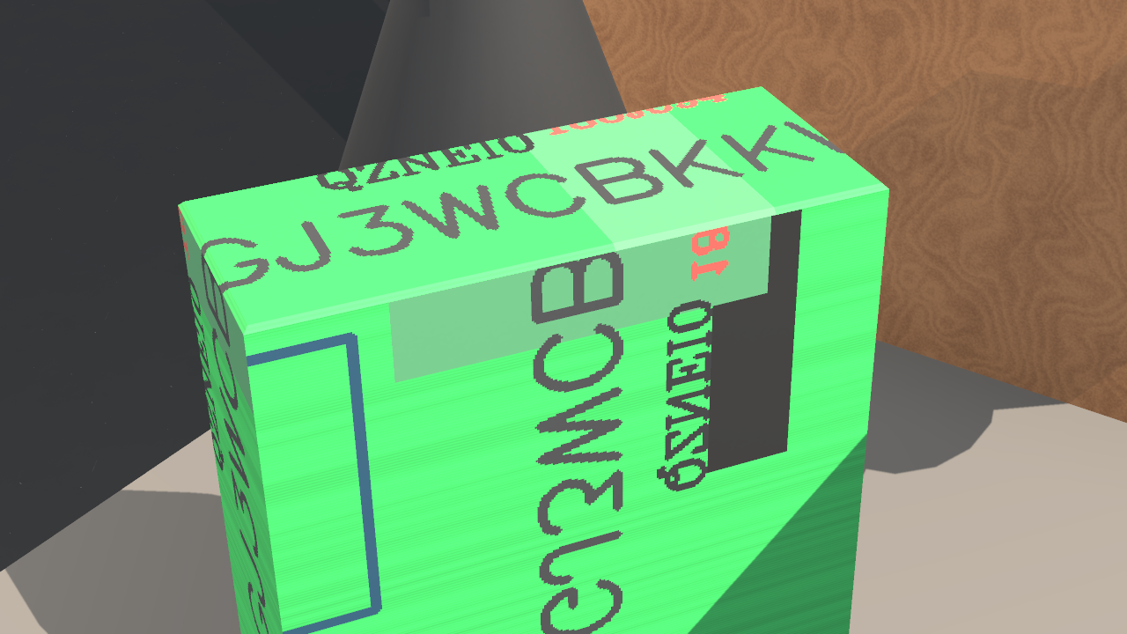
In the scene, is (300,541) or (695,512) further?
(695,512)

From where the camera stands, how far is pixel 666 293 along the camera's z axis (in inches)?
9.49

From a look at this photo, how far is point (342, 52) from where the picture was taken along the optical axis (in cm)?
252.1

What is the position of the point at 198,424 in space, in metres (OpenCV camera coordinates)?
(-0.358, 0.106, 1.754)

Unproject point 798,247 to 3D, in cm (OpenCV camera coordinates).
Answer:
(3.2, -1.0, 24.6)

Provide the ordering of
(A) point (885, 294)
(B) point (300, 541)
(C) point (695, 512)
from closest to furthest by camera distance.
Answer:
(B) point (300, 541) < (C) point (695, 512) < (A) point (885, 294)

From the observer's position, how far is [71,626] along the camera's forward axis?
1.435ft

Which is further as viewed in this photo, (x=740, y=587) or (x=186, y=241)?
(x=740, y=587)

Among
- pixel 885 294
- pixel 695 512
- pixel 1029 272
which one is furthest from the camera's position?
pixel 885 294

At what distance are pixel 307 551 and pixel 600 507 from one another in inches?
1.70

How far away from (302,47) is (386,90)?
2.277 meters

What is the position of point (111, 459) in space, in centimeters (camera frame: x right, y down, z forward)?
(-43.2, 13.6, 170.8)

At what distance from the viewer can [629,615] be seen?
0.269 metres

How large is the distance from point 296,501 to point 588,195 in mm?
57

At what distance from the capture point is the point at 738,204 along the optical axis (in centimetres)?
24.3

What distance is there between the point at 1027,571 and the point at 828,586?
0.183m

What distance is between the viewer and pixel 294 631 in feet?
0.801

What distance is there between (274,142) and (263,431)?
209.6 centimetres

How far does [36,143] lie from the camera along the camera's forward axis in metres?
2.289

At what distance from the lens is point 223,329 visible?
233 millimetres

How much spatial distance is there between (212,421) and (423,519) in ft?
0.131

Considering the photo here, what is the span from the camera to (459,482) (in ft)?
0.797
